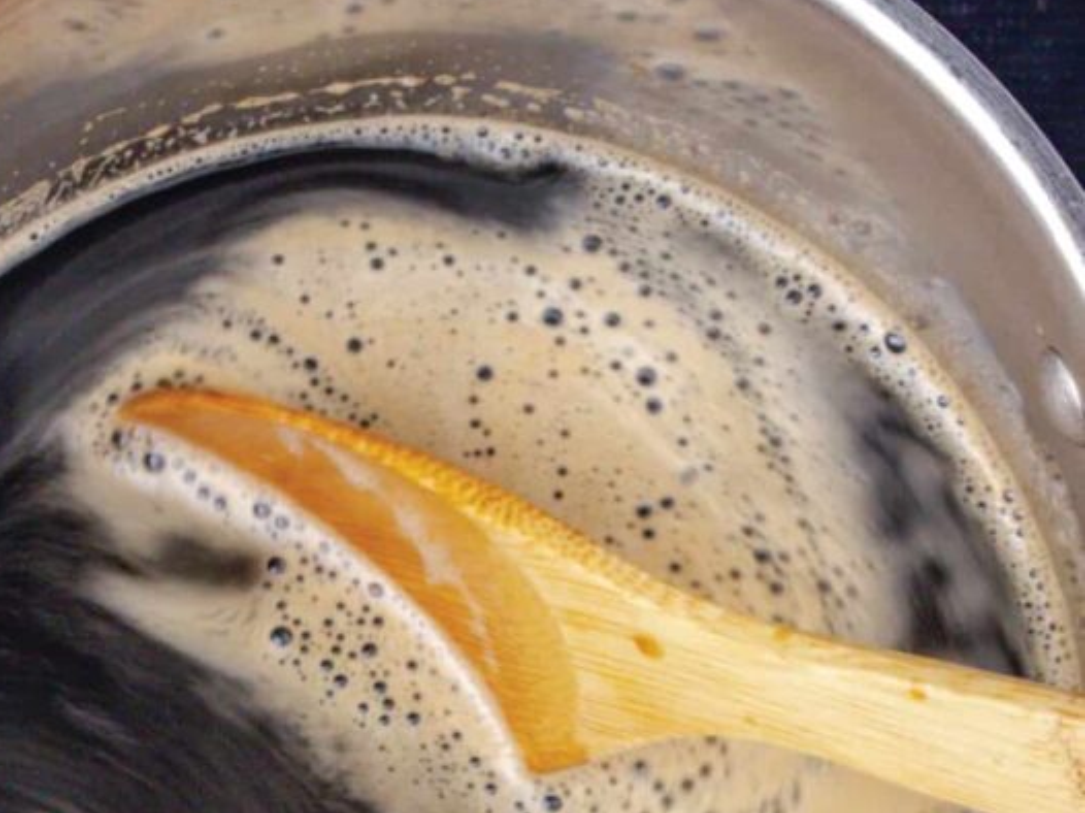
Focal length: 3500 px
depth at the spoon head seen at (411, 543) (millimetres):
429
